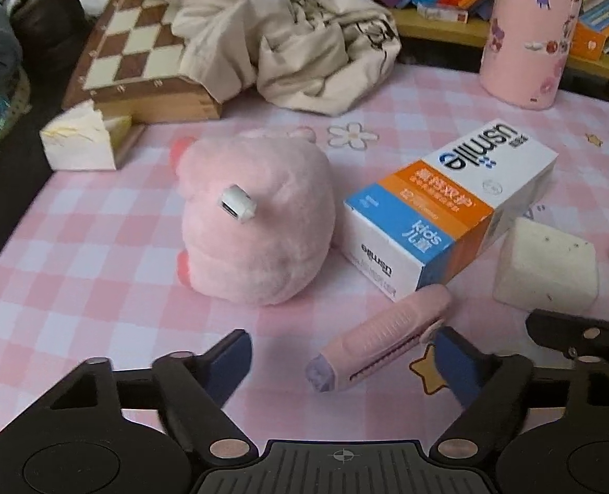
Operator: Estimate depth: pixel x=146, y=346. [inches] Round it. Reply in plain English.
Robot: Looking through the camera, pixel x=146, y=346 is about 7 in away.
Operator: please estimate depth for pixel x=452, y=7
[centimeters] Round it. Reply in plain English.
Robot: Measured from the camera, pixel x=452, y=7 is 38 cm away.
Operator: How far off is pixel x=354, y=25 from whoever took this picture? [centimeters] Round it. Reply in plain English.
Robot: The range from the camera to pixel x=354, y=25 is 32 cm.
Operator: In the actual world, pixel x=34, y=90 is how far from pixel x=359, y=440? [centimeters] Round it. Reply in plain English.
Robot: Pixel x=359, y=440 lies at a distance from pixel x=34, y=90 of about 41 cm.
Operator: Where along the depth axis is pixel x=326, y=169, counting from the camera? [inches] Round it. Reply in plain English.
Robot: Looking through the camera, pixel x=326, y=169 is about 7 in away.
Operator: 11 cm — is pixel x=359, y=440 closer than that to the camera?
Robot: nope
